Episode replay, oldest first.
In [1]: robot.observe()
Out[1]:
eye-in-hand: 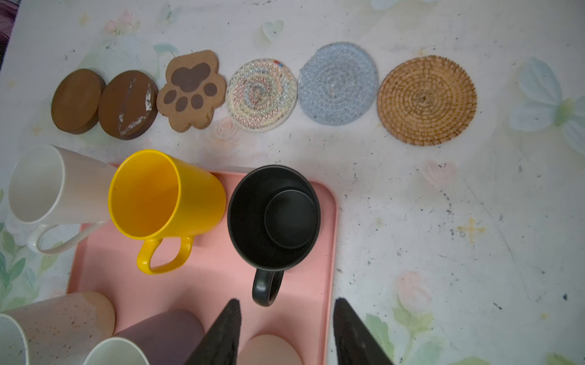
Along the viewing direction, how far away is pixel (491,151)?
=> 23 cm
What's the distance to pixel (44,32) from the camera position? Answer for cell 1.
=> 41 cm
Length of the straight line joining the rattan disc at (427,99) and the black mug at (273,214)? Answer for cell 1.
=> 23 cm
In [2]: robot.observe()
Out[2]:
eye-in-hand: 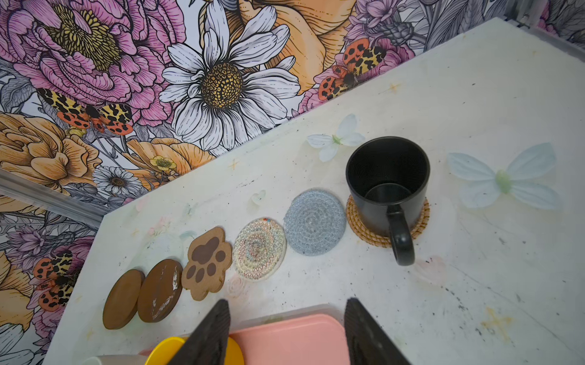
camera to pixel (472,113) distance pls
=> 31 cm
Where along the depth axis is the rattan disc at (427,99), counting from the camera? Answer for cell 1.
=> 25 cm
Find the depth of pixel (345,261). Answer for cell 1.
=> 25 cm
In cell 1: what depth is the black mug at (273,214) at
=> 26 cm
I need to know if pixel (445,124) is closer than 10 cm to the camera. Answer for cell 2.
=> No
